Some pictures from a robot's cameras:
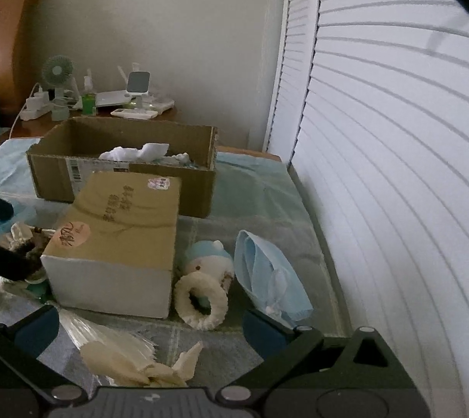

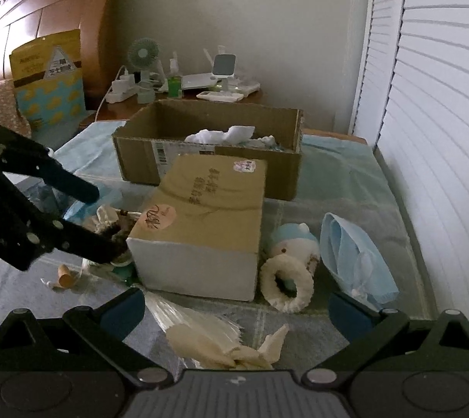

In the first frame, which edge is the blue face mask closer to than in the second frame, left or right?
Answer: left
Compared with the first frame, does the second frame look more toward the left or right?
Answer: left
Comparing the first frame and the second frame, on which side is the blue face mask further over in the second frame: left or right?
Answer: right
